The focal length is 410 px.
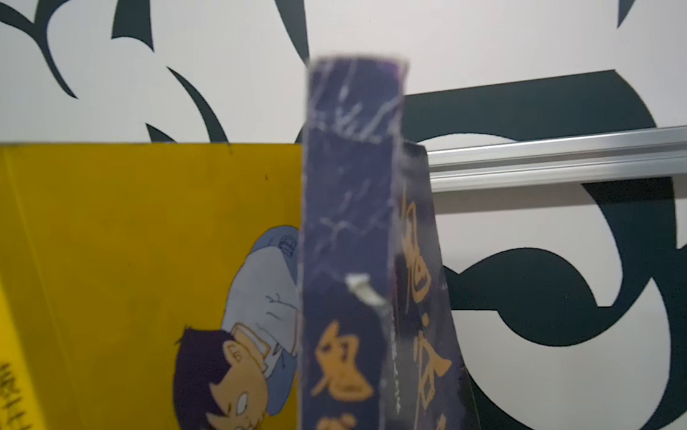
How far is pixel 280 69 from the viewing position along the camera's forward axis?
14.09 inches

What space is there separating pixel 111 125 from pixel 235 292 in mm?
350

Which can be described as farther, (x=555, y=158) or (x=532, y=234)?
(x=532, y=234)

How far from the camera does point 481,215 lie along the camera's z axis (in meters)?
0.336

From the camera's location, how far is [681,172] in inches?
10.45

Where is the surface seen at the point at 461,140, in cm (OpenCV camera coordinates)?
(9.5, -5.5, 33.1)

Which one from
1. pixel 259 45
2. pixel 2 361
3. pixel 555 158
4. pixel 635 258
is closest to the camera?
pixel 2 361

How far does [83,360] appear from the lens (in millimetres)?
86

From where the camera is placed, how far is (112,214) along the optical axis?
0.318 ft

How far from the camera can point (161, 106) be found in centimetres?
38.7

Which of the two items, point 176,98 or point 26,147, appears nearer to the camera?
point 26,147

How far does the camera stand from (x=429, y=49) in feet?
1.076

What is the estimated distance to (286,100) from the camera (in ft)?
1.182

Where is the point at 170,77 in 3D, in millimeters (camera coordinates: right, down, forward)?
(-155, -115, 382)

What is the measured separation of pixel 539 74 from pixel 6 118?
19.60 inches

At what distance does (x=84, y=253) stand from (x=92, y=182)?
0.015m

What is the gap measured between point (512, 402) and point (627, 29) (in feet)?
0.943

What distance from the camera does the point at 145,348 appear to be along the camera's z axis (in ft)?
0.319

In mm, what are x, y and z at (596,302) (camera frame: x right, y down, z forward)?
(205, 67, 322)

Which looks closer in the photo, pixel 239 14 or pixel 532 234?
pixel 532 234

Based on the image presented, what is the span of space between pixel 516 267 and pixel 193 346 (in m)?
0.291

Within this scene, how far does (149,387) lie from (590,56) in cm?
34.0

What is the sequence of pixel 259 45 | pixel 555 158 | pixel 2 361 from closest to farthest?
1. pixel 2 361
2. pixel 555 158
3. pixel 259 45
